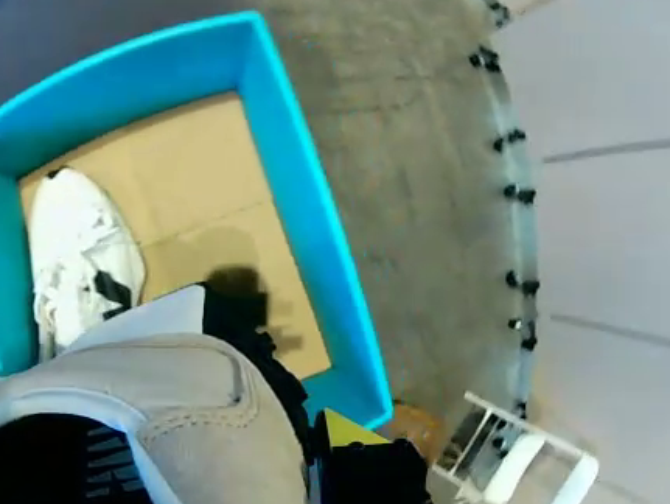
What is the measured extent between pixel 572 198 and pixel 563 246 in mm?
256

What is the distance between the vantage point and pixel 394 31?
135.6cm

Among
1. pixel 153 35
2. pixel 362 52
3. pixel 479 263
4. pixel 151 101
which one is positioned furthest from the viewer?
pixel 479 263

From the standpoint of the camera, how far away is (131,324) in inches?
4.24

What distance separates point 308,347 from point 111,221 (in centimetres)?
25.5

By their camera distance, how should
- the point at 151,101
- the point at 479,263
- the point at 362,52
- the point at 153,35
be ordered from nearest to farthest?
the point at 153,35 < the point at 151,101 < the point at 362,52 < the point at 479,263

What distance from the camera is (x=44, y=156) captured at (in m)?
0.240

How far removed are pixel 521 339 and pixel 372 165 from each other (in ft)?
4.447

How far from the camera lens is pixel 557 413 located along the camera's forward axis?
141.4 cm

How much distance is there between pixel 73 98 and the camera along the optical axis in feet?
0.631

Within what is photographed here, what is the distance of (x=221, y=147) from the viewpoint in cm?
33.3

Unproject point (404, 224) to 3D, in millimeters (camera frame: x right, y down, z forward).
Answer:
(293, -117, 1353)

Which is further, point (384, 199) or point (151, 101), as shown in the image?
point (384, 199)

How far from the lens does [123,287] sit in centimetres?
25.7

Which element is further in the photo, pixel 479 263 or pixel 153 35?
pixel 479 263

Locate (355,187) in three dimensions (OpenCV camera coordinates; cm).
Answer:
(8.1, -25.3, 126.9)

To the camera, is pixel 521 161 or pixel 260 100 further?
pixel 521 161

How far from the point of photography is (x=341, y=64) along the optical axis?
1251 mm

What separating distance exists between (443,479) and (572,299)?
127.8cm

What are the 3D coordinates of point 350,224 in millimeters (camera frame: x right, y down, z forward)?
(60, -105, 1260)

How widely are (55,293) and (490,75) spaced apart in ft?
7.008

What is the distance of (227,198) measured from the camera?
337 millimetres

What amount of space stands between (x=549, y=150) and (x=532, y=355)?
1.167 meters
